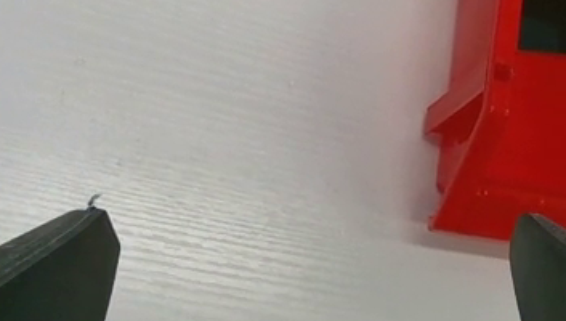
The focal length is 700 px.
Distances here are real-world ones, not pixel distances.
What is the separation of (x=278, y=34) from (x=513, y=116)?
124mm

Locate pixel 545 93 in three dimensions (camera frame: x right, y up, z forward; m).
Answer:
(0.135, 0.034, 0.347)

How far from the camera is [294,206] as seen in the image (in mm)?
315

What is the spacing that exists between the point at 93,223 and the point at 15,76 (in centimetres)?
19.2

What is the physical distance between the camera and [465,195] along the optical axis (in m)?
0.283

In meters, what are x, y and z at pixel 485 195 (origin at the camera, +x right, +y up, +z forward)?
(0.084, -0.014, 0.283)

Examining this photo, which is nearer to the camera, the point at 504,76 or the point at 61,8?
the point at 504,76

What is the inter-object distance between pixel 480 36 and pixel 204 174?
0.134 meters

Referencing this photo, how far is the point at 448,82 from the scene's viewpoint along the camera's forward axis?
13.46 inches

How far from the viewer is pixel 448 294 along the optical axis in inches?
12.50

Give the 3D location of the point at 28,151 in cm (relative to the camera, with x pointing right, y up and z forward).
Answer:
(-10.7, 0.4, 30.3)

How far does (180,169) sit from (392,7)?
13.3cm

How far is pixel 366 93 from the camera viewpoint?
0.333 m

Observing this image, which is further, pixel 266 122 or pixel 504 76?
pixel 266 122

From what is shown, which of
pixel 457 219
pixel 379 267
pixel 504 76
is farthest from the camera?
pixel 379 267

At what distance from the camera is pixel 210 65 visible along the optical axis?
32.4 cm

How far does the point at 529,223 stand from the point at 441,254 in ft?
0.632

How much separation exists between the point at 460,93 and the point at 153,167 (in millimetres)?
137

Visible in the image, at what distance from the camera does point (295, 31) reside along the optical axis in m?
0.334

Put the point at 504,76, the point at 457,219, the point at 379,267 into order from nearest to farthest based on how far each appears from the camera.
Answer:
the point at 504,76 → the point at 457,219 → the point at 379,267

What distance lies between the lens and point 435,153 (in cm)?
33.2

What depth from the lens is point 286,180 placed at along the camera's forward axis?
1.041ft
